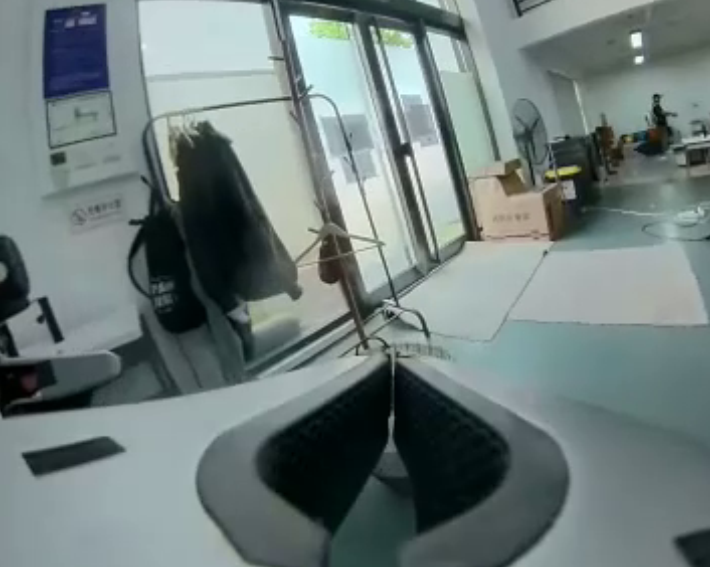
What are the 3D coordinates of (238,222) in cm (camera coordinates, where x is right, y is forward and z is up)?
(-43.5, 109.4, 21.2)

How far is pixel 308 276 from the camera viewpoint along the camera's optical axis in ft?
6.997

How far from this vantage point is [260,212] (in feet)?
3.933

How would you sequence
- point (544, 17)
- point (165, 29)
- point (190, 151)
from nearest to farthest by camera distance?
1. point (190, 151)
2. point (165, 29)
3. point (544, 17)

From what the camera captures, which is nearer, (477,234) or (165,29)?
(165,29)

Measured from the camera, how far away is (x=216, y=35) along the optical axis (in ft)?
4.816

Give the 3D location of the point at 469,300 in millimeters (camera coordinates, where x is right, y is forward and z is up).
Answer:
(782, 2040, -140)

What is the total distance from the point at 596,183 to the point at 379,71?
303.9 cm

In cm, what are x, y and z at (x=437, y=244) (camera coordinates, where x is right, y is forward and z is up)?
(75.6, 272.1, 34.4)

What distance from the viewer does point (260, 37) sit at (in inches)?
63.84

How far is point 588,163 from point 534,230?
54.17 inches

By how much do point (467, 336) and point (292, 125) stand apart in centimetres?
173.7

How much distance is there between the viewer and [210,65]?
1.497 metres

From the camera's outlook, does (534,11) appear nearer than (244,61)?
No

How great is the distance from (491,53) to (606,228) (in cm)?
247.4

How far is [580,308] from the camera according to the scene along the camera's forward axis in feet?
4.820

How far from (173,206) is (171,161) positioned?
22.3 cm

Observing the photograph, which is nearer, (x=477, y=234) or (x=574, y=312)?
(x=574, y=312)

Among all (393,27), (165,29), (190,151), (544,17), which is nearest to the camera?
(190,151)

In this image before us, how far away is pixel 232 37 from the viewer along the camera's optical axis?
152.2cm

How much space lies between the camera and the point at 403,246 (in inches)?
100.00

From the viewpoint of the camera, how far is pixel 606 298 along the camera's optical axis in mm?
1433

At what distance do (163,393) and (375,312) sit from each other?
4.845ft
